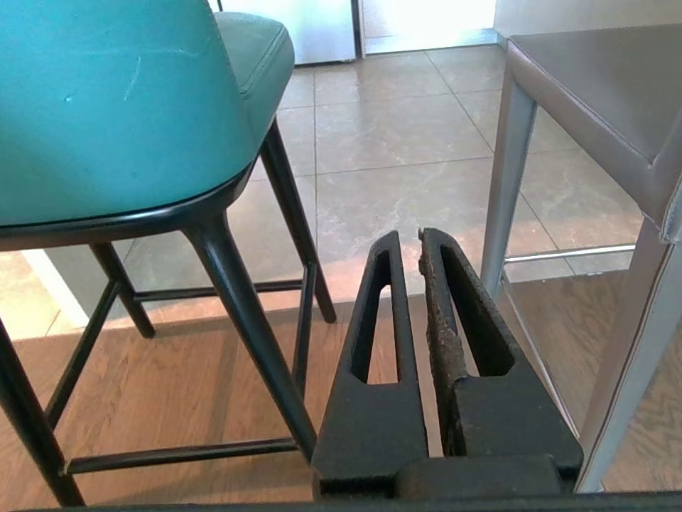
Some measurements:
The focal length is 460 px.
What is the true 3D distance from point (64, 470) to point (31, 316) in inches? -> My estimate is 22.8 inches.
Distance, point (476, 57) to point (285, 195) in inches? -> Looks like 74.6 inches.
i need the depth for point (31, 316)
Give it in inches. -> 44.0 inches.
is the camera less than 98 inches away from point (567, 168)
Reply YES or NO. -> YES.
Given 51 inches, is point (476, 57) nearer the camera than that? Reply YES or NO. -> NO.
